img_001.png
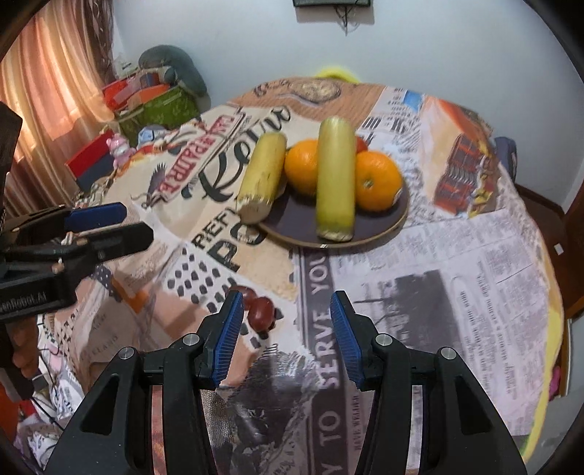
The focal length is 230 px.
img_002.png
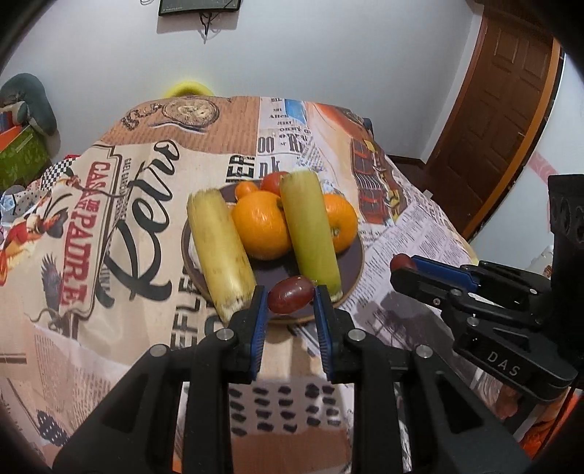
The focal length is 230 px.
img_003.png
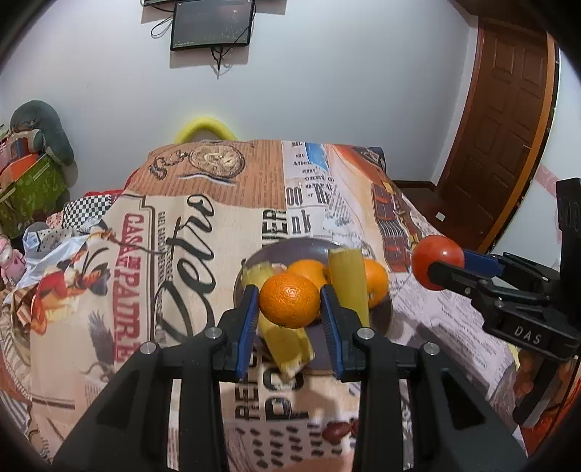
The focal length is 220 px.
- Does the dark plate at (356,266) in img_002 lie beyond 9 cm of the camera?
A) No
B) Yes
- B
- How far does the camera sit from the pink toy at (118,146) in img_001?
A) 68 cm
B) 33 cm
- A
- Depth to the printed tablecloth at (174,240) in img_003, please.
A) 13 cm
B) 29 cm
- B
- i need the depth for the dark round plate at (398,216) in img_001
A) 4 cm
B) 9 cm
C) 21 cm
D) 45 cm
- C
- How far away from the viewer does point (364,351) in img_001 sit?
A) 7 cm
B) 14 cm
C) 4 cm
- A
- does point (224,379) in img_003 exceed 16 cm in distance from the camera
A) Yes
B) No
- B
